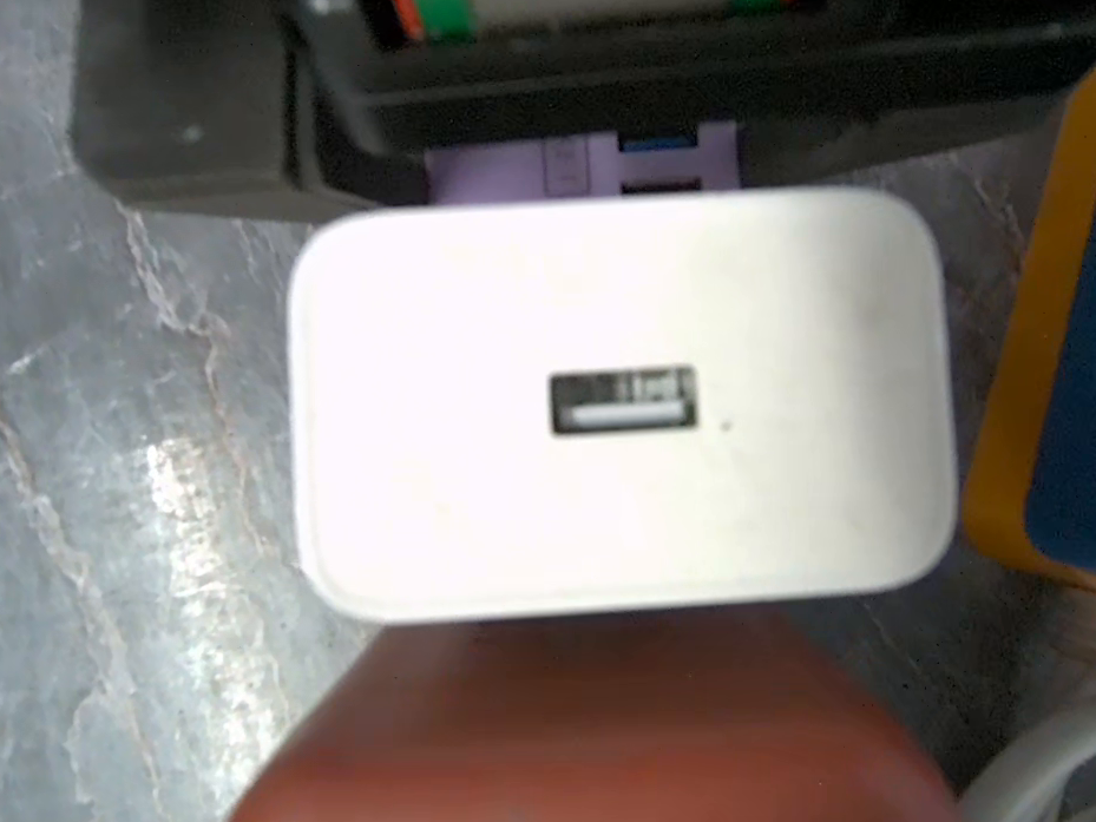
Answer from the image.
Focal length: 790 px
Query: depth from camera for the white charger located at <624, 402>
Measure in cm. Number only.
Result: 6.5
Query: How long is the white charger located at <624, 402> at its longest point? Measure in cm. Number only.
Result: 5.5
